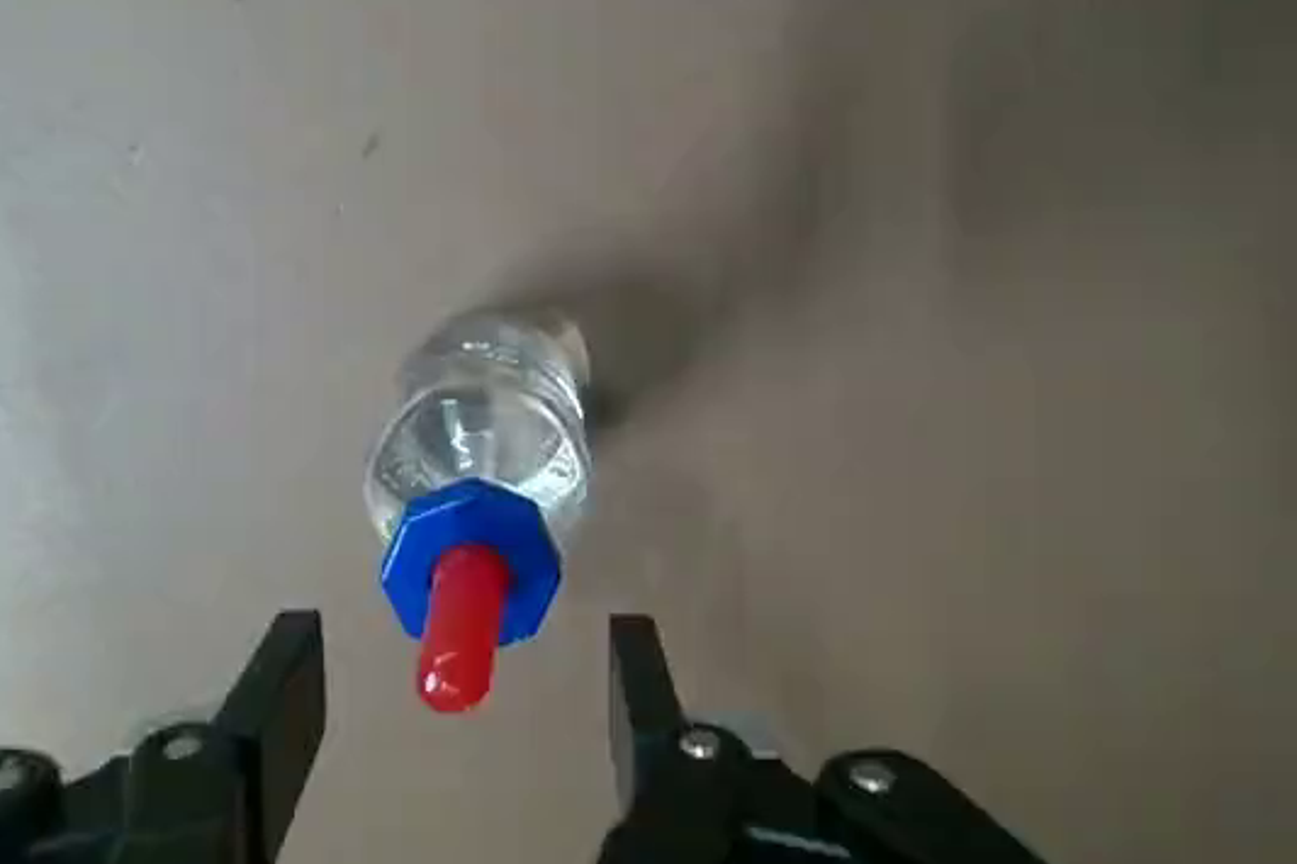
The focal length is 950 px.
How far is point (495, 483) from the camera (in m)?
0.190
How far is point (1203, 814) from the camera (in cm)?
33.5
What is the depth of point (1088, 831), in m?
0.337
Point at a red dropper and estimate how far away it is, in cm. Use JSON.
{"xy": [461, 636], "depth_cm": 16.7}
